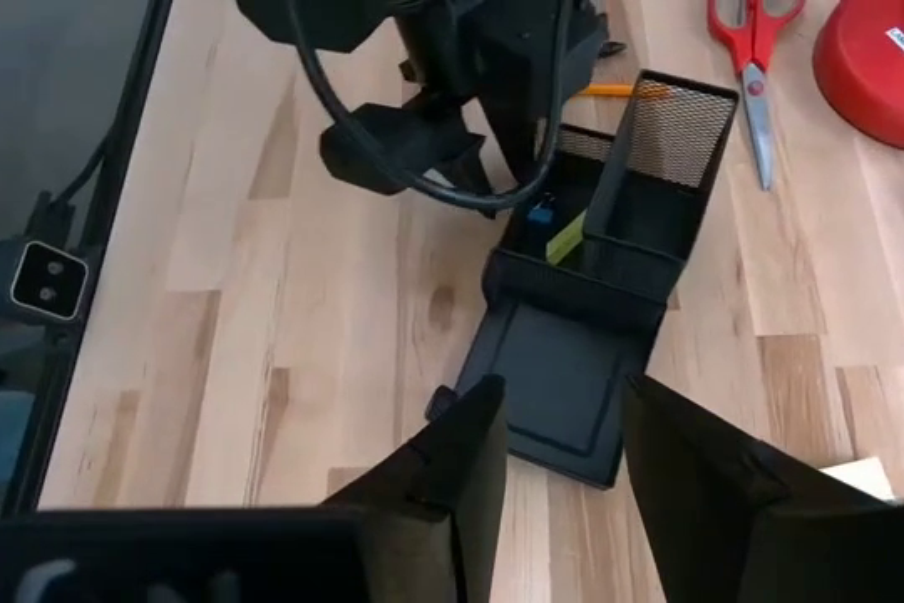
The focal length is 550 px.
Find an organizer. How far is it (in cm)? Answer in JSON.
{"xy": [570, 325], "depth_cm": 34.7}
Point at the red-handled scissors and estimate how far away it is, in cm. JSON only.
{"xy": [749, 36], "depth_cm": 40.4}
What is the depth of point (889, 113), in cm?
36.1
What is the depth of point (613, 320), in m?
0.34
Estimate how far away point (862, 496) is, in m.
0.06
